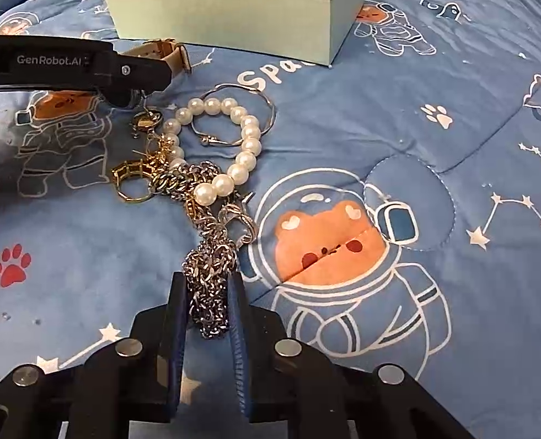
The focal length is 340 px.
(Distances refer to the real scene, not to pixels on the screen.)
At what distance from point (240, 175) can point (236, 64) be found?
0.359 ft

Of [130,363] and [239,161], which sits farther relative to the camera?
[239,161]

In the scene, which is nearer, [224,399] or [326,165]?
[224,399]

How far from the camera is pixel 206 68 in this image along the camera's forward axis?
0.214m

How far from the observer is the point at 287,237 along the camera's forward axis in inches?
5.59

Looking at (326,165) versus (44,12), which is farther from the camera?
(44,12)

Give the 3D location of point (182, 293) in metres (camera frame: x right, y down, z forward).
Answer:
(-0.026, 0.023, 0.100)

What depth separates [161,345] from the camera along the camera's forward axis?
76 millimetres

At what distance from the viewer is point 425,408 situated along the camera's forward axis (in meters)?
0.058

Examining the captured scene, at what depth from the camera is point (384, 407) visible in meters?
0.059

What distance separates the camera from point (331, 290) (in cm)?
12.8

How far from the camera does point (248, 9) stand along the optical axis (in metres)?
0.195

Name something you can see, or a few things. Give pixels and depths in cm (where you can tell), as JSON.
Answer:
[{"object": "silver chain", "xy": [208, 280]}, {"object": "box", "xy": [234, 19], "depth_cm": 20.6}, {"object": "pearl bracelet", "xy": [238, 147]}, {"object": "gold ring", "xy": [130, 178]}]

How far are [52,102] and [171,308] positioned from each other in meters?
0.195

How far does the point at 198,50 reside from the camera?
0.759 ft

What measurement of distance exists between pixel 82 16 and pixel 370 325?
1.289ft

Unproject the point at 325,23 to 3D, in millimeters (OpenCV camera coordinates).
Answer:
(40, -120, 186)

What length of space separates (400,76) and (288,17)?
0.277 feet
